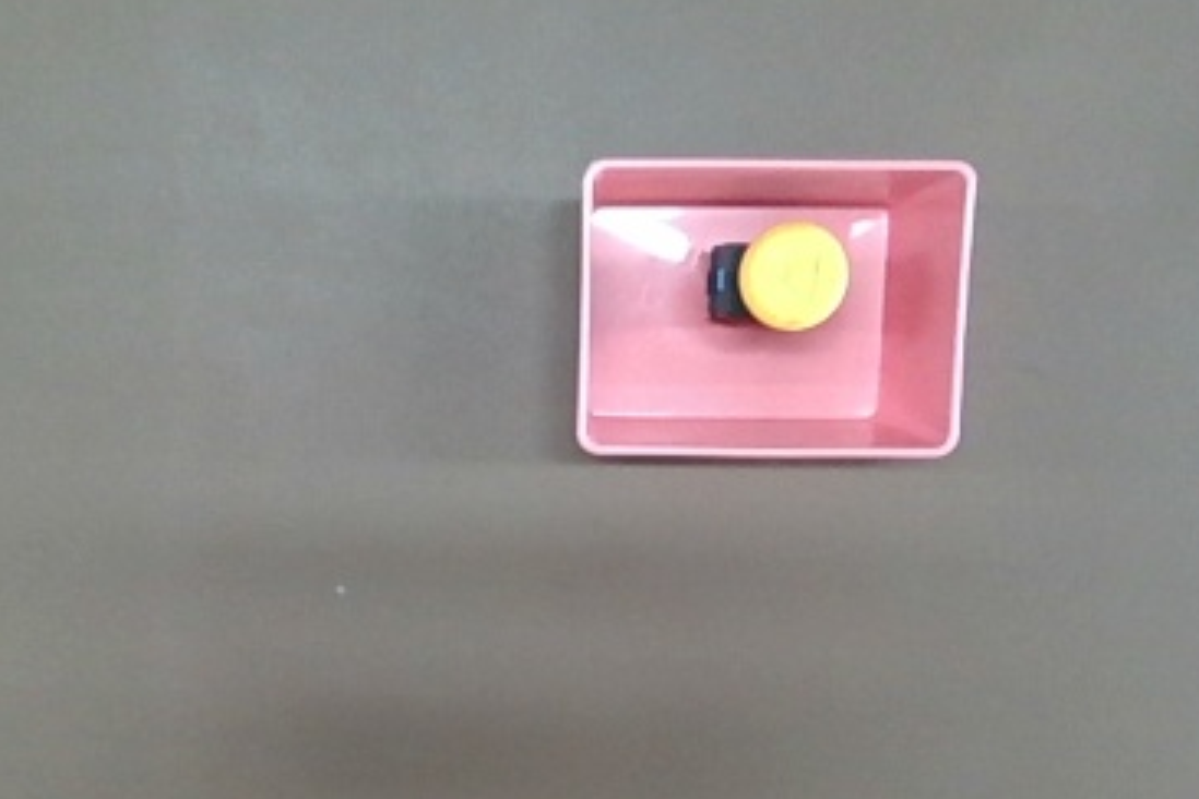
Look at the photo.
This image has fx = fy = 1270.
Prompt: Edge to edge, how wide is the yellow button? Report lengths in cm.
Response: 3.9cm

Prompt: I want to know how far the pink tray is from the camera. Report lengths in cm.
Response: 54.4cm

